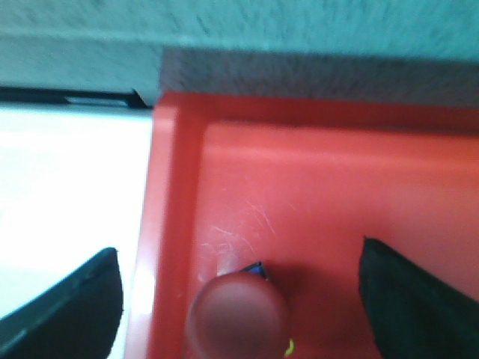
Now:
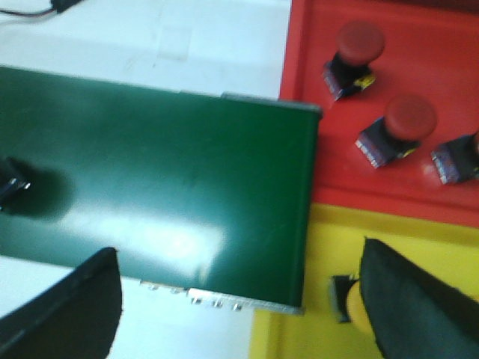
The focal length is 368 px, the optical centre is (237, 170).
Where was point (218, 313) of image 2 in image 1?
out of view
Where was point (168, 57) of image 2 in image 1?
out of view
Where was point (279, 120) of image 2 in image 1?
out of view
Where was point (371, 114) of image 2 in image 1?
out of view
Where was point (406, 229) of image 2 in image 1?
out of view
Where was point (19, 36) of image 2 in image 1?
out of view
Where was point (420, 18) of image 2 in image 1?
[378, 155]
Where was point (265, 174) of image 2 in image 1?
out of view
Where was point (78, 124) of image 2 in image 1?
out of view
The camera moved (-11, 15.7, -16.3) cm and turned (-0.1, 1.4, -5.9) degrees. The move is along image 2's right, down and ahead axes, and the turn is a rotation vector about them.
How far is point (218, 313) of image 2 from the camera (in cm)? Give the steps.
Match in image 1: out of view, so can't triangulate
Estimated depth ≈ 31.4 cm
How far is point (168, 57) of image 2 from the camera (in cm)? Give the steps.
Match in image 1: out of view, so can't triangulate
Estimated depth ≈ 37.3 cm
